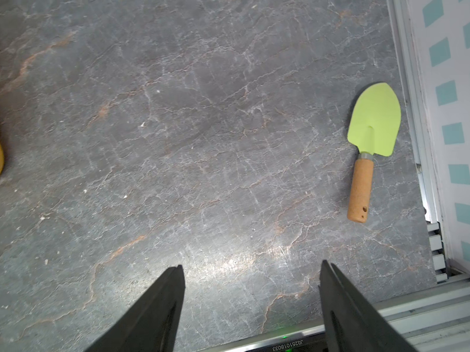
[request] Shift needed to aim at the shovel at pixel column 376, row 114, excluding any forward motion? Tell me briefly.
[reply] 7.2 in to the right and 1.2 in up, roughly.
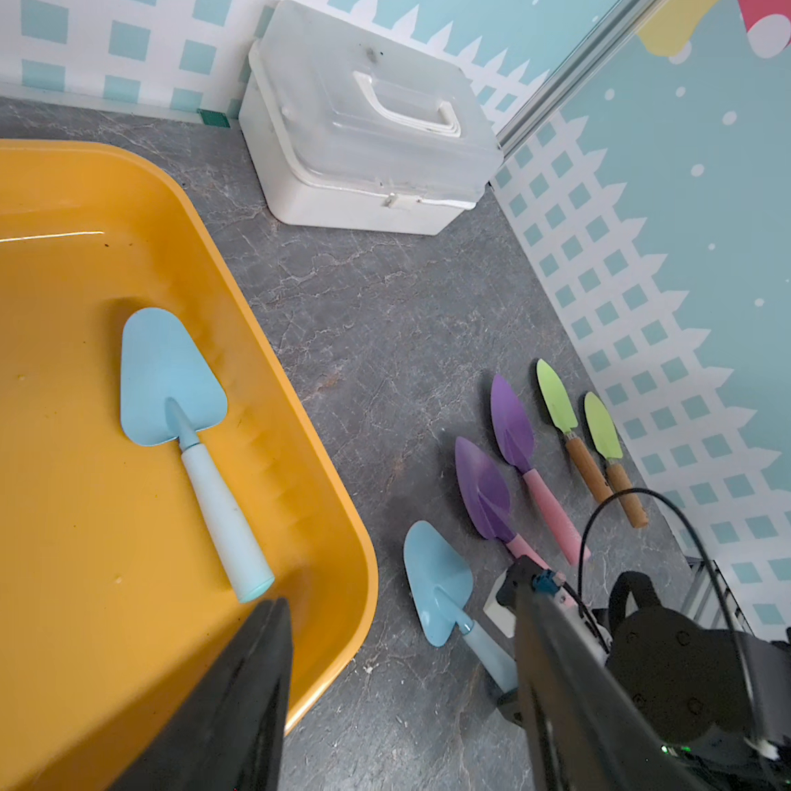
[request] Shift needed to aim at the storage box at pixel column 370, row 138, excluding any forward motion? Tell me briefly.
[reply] 0.9 in to the left and 2.9 in up, roughly.
